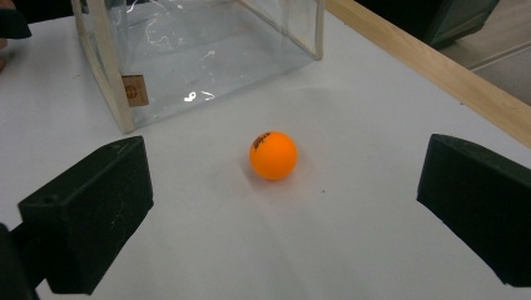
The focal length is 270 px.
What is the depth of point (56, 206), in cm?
5.3
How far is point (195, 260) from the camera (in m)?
0.19
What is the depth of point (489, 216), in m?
0.07
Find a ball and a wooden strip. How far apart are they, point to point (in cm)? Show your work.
Ball: at (272, 154), depth ≈ 21.3 cm
Wooden strip: at (437, 69), depth ≈ 37.0 cm
Difference across the image ≈ 25.7 cm
Depth difference = 37.0 - 21.3 = 15.7 cm
Straight-line distance = sqrt(difference across the image^2 + depth difference^2) = sqrt(25.7^2 + 15.7^2) = 30.1 cm
